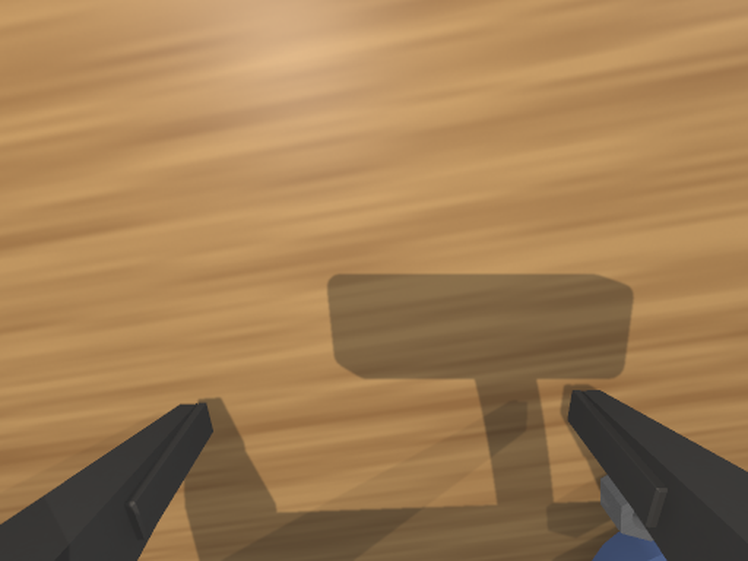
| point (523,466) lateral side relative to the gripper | Right. |
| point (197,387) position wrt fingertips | Left by 56 mm / up by 3 mm / forward by 6 mm. |
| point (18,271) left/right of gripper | Left. |
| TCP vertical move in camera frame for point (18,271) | Up. |
